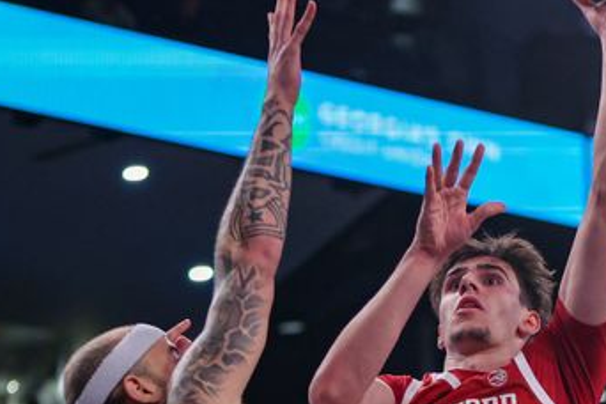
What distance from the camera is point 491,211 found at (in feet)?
14.3

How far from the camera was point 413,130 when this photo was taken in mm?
16315

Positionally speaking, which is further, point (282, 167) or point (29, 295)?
point (29, 295)

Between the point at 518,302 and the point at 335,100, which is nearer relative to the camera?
the point at 518,302

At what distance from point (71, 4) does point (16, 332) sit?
10837 millimetres

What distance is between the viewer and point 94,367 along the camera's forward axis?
12.8 feet

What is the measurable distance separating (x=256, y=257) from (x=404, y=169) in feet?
41.3

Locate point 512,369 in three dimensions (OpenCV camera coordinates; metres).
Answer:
(0.50, 0.40, 4.46)

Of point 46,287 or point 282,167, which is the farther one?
point 46,287

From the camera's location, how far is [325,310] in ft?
64.6

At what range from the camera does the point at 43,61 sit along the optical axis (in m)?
14.5

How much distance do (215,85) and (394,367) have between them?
238 inches

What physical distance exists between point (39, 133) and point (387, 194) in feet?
11.1

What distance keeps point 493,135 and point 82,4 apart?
4189mm

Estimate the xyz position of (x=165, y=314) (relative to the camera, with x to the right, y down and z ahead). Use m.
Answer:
(-1.60, 1.31, 22.05)

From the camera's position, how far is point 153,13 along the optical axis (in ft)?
49.9

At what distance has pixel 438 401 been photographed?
4452mm

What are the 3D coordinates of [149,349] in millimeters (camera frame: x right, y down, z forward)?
(-316, 305, 3903)

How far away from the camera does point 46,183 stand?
17.0 metres

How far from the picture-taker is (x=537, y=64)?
58.6ft

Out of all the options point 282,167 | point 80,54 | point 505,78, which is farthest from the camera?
point 505,78

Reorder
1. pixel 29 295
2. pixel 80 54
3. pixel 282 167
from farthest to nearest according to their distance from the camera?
pixel 29 295, pixel 80 54, pixel 282 167

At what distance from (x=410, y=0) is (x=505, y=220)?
3997 millimetres
